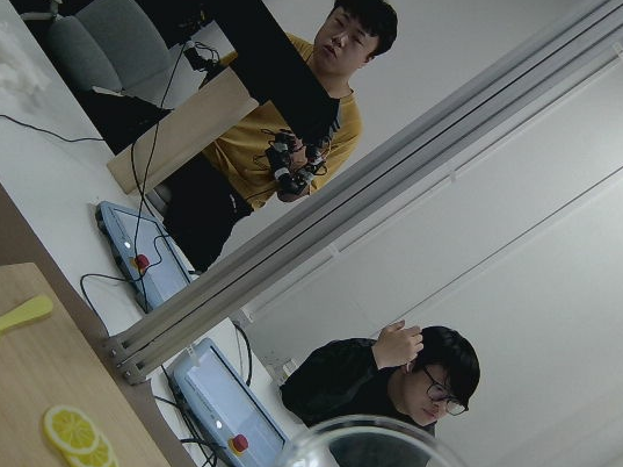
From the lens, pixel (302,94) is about 125 cm away.
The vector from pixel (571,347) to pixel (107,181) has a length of 220 cm.
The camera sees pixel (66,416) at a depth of 53 cm.
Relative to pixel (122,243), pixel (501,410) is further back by 149 cm.
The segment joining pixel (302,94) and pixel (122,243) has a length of 53 cm.
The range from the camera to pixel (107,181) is 128 cm.
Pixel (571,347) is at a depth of 251 cm.
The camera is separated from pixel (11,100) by 111 cm.
